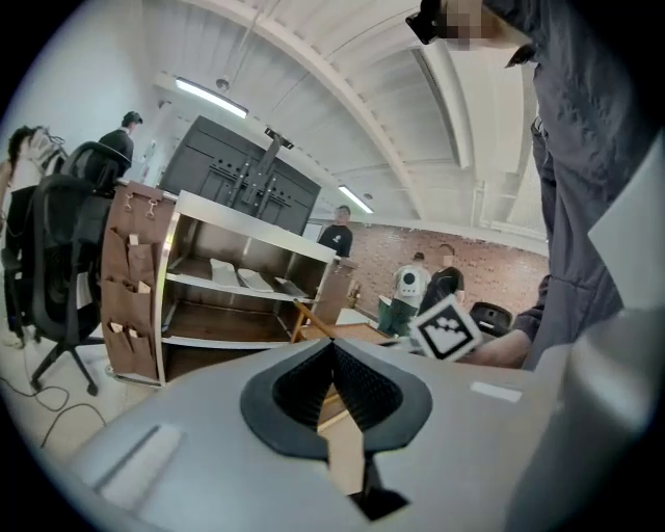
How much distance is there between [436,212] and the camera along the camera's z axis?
3208 millimetres

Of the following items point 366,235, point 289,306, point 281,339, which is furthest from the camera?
point 366,235

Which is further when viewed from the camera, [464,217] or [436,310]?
[464,217]

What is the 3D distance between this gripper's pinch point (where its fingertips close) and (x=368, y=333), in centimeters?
103.4

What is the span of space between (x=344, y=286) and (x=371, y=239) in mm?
3694

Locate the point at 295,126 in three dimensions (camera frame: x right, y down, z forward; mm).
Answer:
(-630, -2330, 2097)

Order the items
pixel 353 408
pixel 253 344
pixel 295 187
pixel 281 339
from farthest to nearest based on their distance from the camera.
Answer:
pixel 295 187 → pixel 281 339 → pixel 253 344 → pixel 353 408

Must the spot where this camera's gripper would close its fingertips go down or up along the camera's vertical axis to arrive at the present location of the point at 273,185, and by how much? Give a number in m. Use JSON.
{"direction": "up", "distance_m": 0.632}

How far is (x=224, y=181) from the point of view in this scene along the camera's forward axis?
2.988 feet

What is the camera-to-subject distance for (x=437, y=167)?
1.971m

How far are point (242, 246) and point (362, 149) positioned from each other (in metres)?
2.513

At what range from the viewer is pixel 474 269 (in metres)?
2.565

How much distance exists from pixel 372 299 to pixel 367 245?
5.171ft

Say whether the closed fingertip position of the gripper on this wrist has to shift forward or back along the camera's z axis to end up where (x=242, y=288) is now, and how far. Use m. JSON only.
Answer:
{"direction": "forward", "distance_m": 0.527}

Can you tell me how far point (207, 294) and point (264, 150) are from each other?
1153 mm

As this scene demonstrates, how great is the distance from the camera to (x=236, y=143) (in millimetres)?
875

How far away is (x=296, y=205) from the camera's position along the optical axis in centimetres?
133.4

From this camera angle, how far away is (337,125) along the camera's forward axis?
1893 millimetres

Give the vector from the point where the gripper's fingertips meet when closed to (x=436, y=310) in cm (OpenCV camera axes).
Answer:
(12.4, 0.5, 6.4)

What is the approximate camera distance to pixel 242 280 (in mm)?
738

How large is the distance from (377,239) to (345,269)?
3.628 m

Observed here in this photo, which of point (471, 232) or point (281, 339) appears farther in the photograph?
point (471, 232)

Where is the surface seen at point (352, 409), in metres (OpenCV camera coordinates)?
(0.013, 0.094, 0.079)

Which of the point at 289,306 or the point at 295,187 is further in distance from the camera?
the point at 295,187

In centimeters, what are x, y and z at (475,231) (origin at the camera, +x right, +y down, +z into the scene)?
(308.1, -72.0, 267.3)

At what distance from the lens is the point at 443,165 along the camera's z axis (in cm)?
187.2

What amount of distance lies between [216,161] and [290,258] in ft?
2.842
